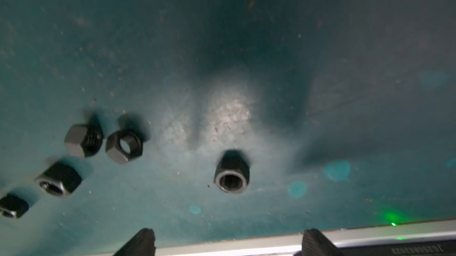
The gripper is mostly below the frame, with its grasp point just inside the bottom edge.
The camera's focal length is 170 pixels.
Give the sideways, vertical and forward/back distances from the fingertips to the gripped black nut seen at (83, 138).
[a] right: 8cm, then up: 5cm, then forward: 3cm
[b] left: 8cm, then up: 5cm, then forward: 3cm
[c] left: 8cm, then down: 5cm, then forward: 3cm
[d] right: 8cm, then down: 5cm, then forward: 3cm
b
